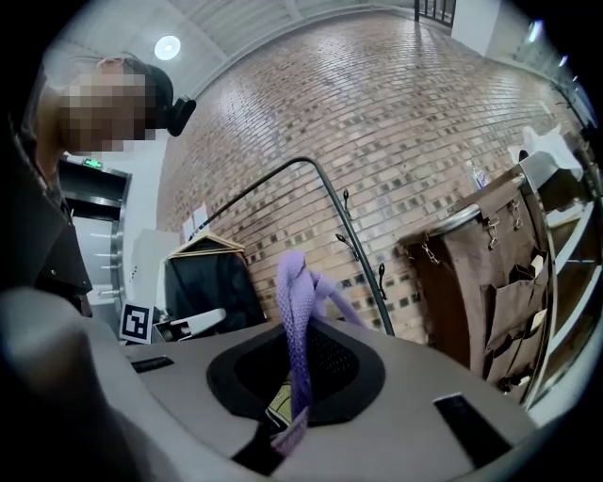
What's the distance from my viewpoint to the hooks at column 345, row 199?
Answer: Measured from the camera, the hooks at column 345, row 199 is 0.50 metres away.
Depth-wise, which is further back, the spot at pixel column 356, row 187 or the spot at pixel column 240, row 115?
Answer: From the camera's viewpoint, the farther of the spot at pixel column 356, row 187 and the spot at pixel column 240, row 115 is the spot at pixel column 240, row 115.
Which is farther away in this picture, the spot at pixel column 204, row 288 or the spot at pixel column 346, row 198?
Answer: Checking the spot at pixel column 204, row 288 against the spot at pixel column 346, row 198, the farther from the camera turns out to be the spot at pixel column 204, row 288.
